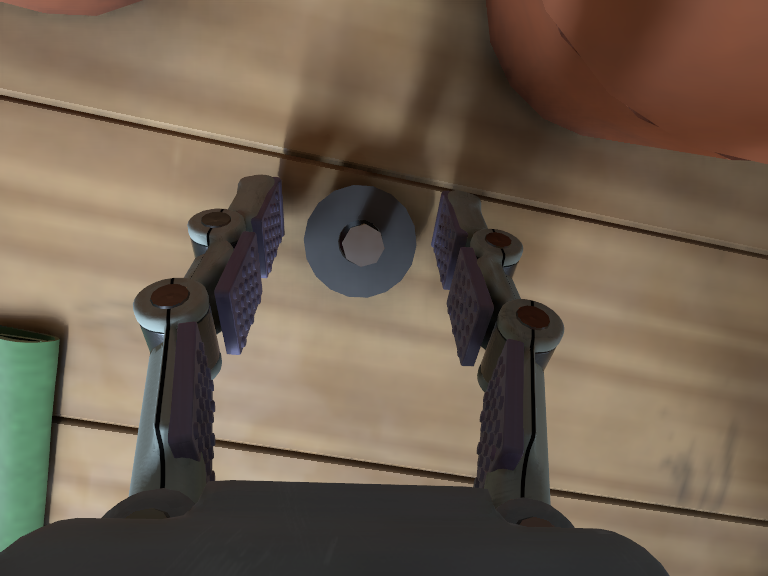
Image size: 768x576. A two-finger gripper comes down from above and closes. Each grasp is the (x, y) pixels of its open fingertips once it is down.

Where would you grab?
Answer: [[319, 162], [394, 317]]

